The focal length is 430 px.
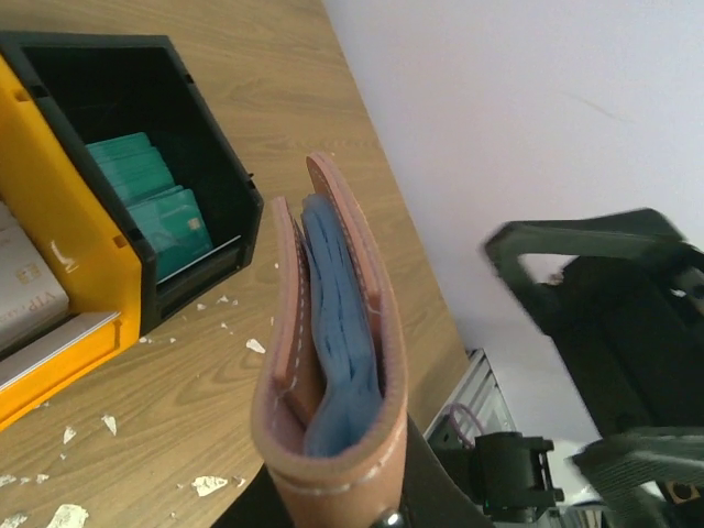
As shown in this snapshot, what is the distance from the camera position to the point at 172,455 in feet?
0.994

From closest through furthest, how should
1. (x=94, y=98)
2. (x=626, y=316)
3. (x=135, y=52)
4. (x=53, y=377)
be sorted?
(x=626, y=316) → (x=53, y=377) → (x=135, y=52) → (x=94, y=98)

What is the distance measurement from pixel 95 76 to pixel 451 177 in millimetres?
552

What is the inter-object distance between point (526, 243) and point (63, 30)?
15.19 inches

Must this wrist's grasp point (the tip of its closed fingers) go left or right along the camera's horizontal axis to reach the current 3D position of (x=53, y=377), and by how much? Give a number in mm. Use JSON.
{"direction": "left", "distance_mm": 160}

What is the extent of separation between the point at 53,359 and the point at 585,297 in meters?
0.256

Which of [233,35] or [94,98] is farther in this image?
[233,35]

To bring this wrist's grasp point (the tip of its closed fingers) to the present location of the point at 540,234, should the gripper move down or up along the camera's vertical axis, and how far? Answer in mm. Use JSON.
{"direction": "up", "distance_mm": 46}

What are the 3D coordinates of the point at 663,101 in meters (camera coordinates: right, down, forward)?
(0.412, -0.220, 0.562)

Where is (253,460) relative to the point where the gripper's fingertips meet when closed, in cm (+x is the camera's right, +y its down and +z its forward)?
(-8.0, 12.4, 25.8)

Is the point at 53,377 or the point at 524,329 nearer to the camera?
the point at 53,377

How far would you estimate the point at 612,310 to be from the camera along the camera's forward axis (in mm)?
190

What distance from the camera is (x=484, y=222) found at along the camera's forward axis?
0.716m

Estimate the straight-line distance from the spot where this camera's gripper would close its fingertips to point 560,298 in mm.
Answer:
130

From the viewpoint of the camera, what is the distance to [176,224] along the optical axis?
13.21 inches

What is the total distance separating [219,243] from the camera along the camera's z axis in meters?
0.364

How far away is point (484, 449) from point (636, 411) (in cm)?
33.9

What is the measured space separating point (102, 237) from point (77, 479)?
0.147 m

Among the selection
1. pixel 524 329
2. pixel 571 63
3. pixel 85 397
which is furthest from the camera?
pixel 524 329

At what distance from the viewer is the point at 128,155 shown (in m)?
0.328

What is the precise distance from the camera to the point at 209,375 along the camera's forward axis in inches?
13.60

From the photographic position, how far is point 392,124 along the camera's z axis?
758mm

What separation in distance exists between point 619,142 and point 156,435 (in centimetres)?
66.0

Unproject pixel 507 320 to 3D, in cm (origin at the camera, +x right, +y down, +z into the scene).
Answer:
(27.1, 9.0, 74.3)

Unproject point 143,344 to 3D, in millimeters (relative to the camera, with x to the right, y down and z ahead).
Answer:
(-150, 55, 311)

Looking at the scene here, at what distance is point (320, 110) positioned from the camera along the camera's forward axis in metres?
0.607

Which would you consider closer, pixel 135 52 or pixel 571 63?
pixel 135 52
